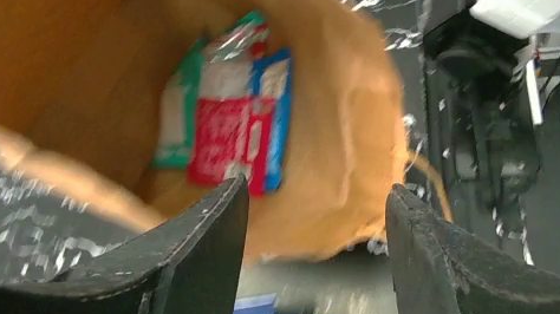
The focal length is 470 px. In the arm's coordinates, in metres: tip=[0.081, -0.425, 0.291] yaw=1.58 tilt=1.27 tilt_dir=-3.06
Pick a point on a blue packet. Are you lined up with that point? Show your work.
Blue packet: at (272, 70)
Where the gripper would land if lowered vertically: (400, 277)
Gap right in the image ≈ -0.102 m
Gap up in the image ≈ 0.185 m
Image right, in the arm's axes = (cos(yaw), sin(yaw)) = (cos(1.58), sin(1.58)) = (-0.009, 1.000)
Image up, in the arm's axes = (-sin(yaw), cos(yaw)) = (-1.000, -0.009)
Move = gap right × image right + gap up × image up = -0.102 × (-0.009, 1.000) + 0.185 × (-1.000, -0.009) = (-0.184, -0.104) m
Goal = tip + move = (0.081, -0.425) + (-0.184, -0.104) = (-0.103, -0.529) m
Distance to move = √((-0.184)² + (-0.104)²) = 0.211 m
Lined up (within 0.02 m)? 0.211 ≥ 0.02, so no
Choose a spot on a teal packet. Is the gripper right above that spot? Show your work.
Teal packet: at (180, 93)
Where the gripper would land if lowered vertically: (400, 277)
Gap right in the image ≈ -0.209 m
Gap up in the image ≈ 0.183 m
Image right, in the arm's axes = (cos(yaw), sin(yaw)) = (cos(1.58), sin(1.58)) = (-0.009, 1.000)
Image up, in the arm's axes = (-sin(yaw), cos(yaw)) = (-1.000, -0.009)
Move = gap right × image right + gap up × image up = -0.209 × (-0.009, 1.000) + 0.183 × (-1.000, -0.009) = (-0.181, -0.211) m
Goal = tip + move = (0.081, -0.425) + (-0.181, -0.211) = (-0.100, -0.636) m
Distance to move = √((-0.181)² + (-0.211)²) = 0.278 m
Lined up (within 0.02 m)? 0.278 ≥ 0.02, so no
